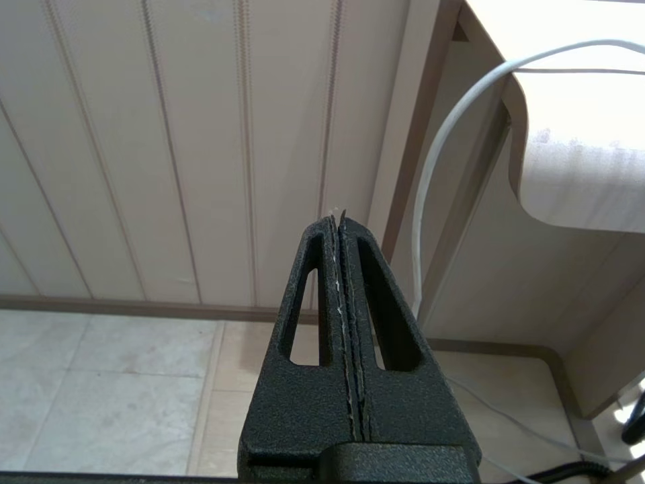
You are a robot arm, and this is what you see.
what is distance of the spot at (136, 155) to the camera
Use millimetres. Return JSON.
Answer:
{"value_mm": 657}
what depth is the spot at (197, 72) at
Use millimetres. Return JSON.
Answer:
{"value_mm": 572}
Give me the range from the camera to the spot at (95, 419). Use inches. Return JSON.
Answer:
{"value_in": 29.6}
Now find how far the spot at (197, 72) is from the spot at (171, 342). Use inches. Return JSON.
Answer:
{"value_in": 21.6}
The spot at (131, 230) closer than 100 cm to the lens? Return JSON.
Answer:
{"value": true}
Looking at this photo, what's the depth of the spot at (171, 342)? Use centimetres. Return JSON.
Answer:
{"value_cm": 87.5}
